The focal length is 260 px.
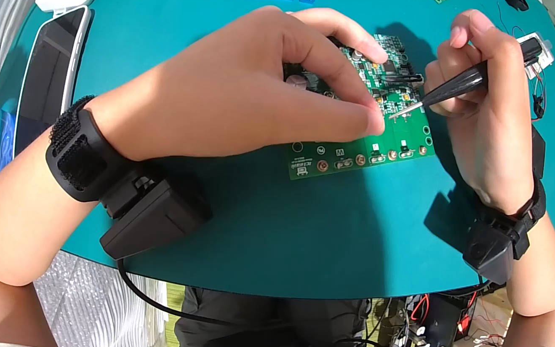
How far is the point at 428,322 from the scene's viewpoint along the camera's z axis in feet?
2.443

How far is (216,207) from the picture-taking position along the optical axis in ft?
0.527

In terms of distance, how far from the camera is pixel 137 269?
0.507 feet

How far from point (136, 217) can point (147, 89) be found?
6.4 centimetres

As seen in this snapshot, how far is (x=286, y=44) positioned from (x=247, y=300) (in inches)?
17.26

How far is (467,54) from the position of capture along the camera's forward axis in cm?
11.2

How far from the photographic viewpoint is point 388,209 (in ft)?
0.573

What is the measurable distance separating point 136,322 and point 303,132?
2.714 feet

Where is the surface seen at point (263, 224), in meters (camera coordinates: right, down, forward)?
(-0.009, 0.033, 0.165)

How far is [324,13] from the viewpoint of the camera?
0.441 feet

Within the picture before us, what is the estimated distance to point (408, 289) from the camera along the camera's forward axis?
0.171m

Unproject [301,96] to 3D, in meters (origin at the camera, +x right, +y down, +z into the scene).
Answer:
(0.010, -0.031, 0.102)

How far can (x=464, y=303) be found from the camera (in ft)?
1.961

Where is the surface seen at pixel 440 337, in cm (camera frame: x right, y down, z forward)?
(57.9, 59.2, 65.3)

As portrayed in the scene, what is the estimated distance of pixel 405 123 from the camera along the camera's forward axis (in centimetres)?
16.3

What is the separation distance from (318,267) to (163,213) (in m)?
0.106
